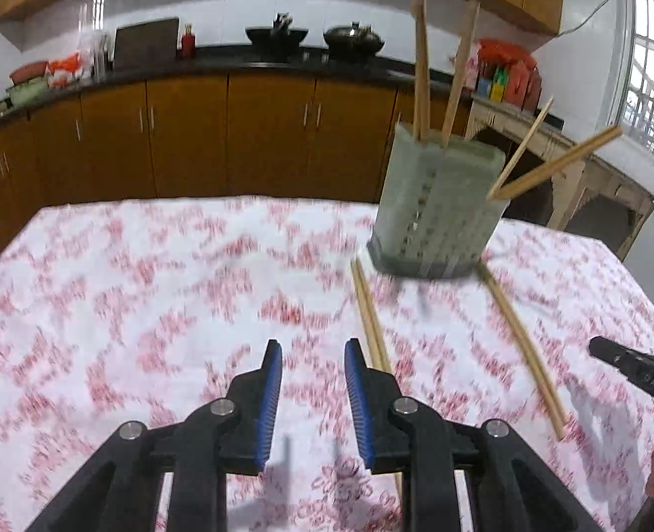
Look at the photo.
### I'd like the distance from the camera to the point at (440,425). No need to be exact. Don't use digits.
seven centimetres

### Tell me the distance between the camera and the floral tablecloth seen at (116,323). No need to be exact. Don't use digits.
twenty-two centimetres

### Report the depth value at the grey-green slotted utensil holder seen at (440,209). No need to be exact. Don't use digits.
twenty-seven centimetres

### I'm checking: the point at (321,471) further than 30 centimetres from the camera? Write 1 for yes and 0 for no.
0

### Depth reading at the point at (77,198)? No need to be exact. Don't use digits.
one hundred twenty-five centimetres

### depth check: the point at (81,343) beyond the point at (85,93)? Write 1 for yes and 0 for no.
0

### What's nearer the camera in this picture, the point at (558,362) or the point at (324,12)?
the point at (558,362)

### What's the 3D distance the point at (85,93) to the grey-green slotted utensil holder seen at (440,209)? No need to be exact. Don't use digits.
one hundred fifty-eight centimetres

